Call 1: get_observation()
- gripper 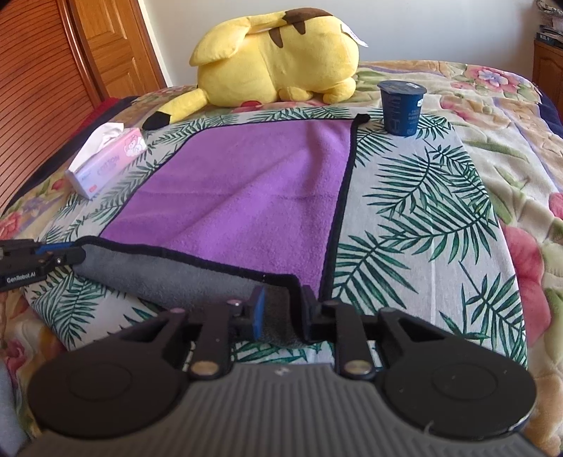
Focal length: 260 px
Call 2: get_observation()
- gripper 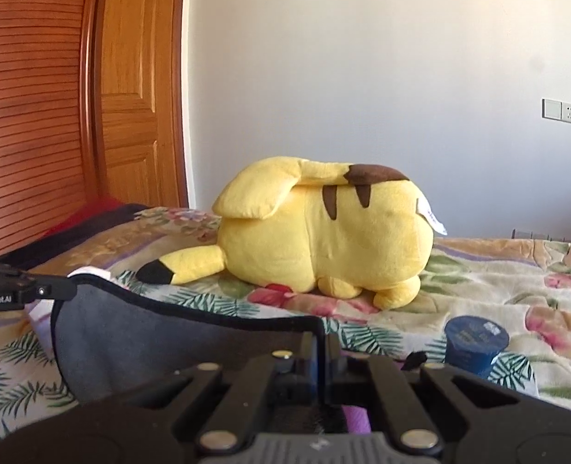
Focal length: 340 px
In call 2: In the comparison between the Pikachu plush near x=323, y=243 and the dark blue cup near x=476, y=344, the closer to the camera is the dark blue cup.
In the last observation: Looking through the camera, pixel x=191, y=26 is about 165.4 centimetres away.
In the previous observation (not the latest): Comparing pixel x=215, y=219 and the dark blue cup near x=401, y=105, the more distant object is the dark blue cup near x=401, y=105.
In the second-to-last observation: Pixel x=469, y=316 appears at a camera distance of 13.7 centimetres.
